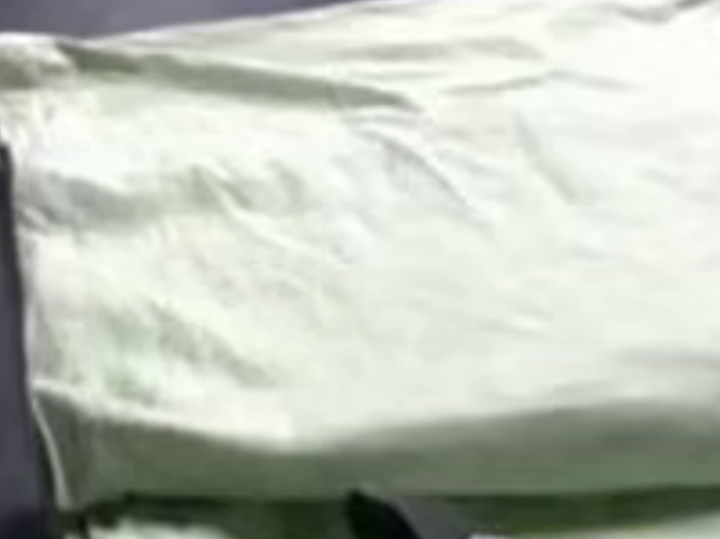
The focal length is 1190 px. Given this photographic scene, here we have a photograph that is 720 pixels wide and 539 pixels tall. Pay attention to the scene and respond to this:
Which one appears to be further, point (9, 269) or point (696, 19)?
point (696, 19)

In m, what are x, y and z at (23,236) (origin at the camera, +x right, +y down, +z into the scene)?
(-0.096, -0.009, 0.332)

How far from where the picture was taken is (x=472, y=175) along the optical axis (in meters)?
0.364

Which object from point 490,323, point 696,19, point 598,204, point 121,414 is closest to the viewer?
point 121,414

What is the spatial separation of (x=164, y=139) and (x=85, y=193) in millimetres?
43

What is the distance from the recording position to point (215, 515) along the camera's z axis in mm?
253

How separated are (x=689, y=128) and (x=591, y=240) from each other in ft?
0.246

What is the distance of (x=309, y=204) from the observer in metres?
0.347

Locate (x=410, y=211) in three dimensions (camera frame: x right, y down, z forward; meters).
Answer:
(0.013, -0.016, 0.346)

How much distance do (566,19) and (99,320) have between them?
0.794ft

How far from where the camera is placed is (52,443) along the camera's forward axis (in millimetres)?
258

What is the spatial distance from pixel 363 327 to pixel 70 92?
0.168 metres

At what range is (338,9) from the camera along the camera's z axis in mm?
471

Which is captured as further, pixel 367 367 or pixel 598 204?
pixel 598 204

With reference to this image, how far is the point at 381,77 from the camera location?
0.418 meters

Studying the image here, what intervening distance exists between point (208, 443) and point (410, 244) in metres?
0.101

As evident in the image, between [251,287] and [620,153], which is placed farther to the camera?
[620,153]

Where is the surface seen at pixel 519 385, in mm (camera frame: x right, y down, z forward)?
(33, 25, 276)

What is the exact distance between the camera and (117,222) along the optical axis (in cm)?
33.9

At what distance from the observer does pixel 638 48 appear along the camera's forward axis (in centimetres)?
44.5

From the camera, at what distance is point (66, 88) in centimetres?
41.1

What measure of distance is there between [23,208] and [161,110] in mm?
73

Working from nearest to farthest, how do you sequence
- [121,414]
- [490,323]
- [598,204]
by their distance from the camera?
1. [121,414]
2. [490,323]
3. [598,204]
